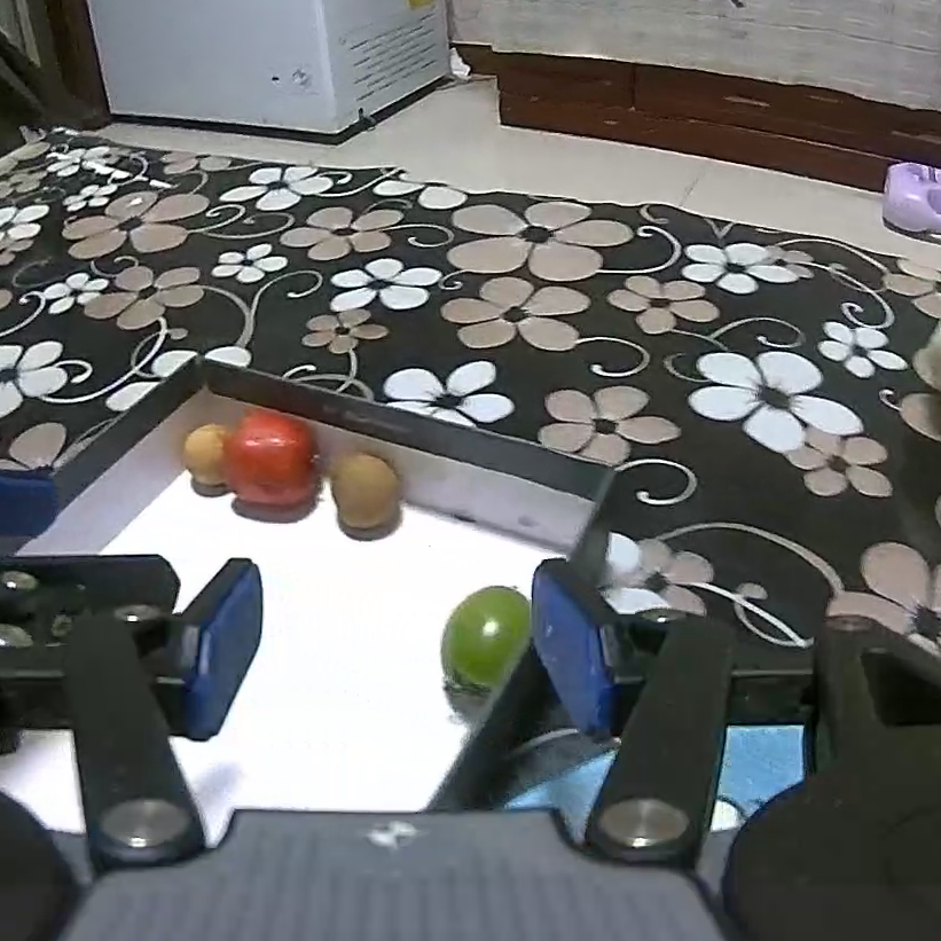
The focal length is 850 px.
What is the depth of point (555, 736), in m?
0.223
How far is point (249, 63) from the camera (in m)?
1.887
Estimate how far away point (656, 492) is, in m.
0.302
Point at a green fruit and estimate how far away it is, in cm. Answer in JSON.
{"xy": [485, 635], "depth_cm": 22.7}
